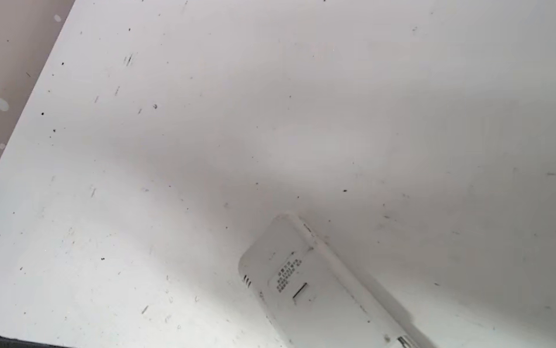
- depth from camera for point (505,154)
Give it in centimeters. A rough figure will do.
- 21 cm
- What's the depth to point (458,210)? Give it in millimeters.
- 214 mm
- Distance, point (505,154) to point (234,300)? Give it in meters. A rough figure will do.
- 0.18 m
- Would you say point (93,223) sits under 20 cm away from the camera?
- no
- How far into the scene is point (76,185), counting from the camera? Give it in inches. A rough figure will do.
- 17 in
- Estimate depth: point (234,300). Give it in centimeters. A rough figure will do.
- 27 cm
